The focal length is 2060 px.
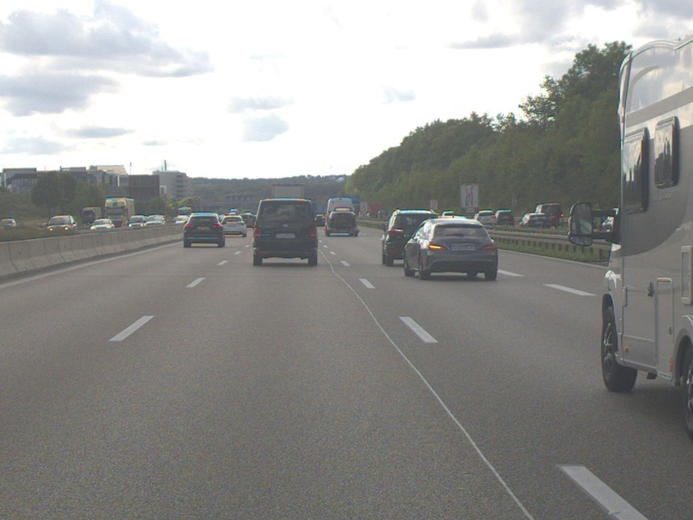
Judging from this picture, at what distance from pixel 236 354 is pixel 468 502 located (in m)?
11.2

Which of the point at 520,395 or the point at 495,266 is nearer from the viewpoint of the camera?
the point at 520,395

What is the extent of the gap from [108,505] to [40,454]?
222 cm

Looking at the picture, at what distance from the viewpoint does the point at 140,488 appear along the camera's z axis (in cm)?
1131

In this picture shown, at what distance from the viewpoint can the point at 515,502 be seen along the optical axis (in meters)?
10.9

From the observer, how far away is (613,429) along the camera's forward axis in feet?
48.1

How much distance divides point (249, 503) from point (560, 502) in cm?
165

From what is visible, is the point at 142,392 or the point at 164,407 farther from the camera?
the point at 142,392

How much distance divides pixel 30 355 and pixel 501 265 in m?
25.5

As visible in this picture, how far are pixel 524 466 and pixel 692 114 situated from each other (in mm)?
3185

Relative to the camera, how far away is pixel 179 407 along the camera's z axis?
52.0 feet

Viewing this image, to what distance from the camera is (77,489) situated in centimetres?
1130

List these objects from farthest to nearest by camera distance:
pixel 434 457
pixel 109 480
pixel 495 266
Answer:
pixel 495 266 > pixel 434 457 > pixel 109 480

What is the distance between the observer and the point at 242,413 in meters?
15.4

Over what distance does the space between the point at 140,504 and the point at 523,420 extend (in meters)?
5.10

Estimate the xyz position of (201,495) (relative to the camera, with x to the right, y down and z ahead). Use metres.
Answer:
(-0.77, 1.25, 11.01)

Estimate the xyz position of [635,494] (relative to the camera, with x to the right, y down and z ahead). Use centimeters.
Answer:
(157, 126, 1124)

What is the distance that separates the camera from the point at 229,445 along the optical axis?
13434 millimetres

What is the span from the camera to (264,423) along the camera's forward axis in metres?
14.7

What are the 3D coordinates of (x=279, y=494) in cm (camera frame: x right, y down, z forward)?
(-36, 126, 1118)

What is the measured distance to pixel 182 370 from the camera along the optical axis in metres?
19.5

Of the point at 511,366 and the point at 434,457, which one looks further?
the point at 511,366

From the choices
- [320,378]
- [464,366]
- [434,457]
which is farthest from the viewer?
[464,366]
